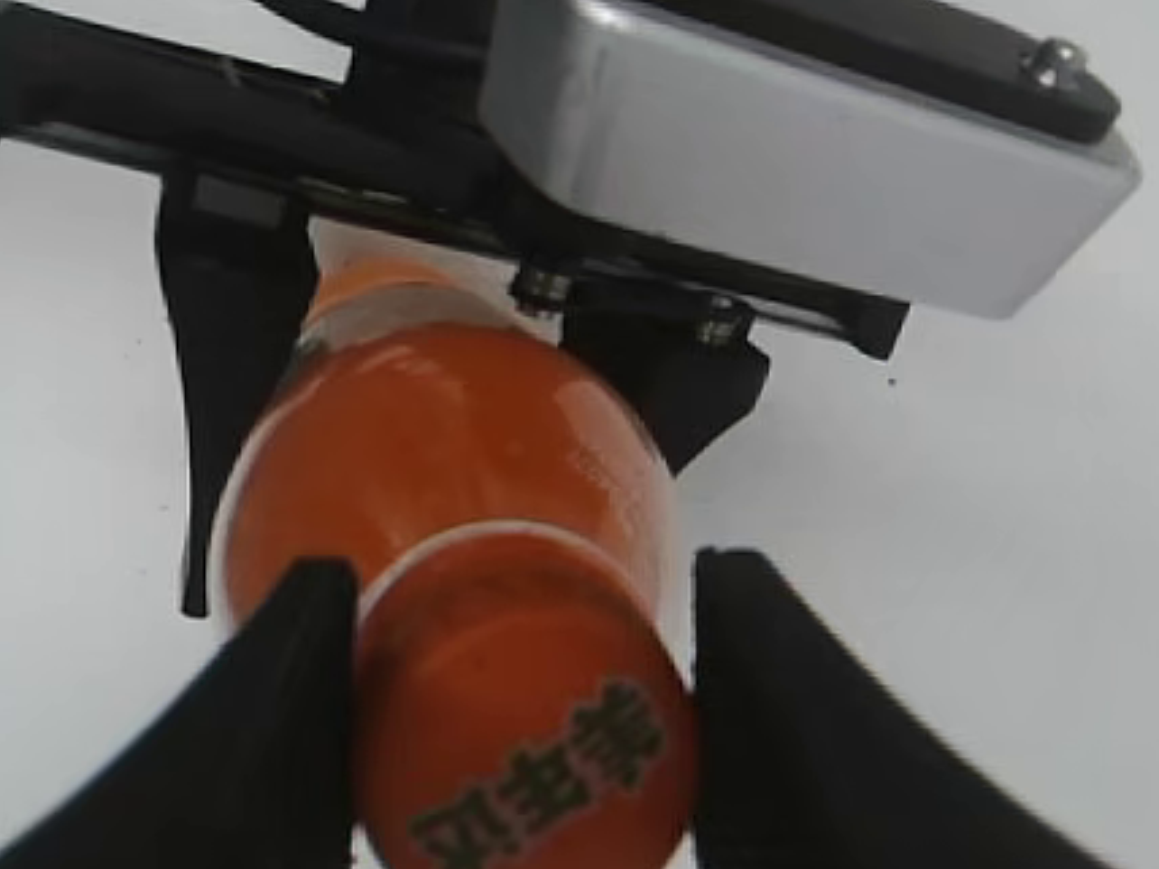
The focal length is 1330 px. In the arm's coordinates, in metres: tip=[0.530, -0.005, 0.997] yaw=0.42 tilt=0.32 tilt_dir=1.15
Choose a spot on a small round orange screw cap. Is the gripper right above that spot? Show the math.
Small round orange screw cap: at (529, 786)
Going straight down, the gripper lands at: (529, 654)
Offset right in the picture ≈ -0.005 m
Offset up in the picture ≈ -0.002 m
Picture right, in the arm's axes = (cos(yaw), sin(yaw)) = (cos(0.42), sin(0.42)) = (0.913, 0.408)
Picture up, in the arm's axes = (-sin(yaw), cos(yaw)) = (-0.408, 0.913)
Move = offset right × picture right + offset up × picture up = -0.005 × (0.913, 0.408) + (-0.002) × (-0.408, 0.913) = (-0.004, -0.004) m
Goal = tip + move = (0.530, -0.005) + (-0.004, -0.004) = (0.526, -0.009) m
Distance to move = √((-0.004)² + (-0.004)²) = 0.006 m
Lined up (within 0.02 m)? 0.006 < 0.02, so yes
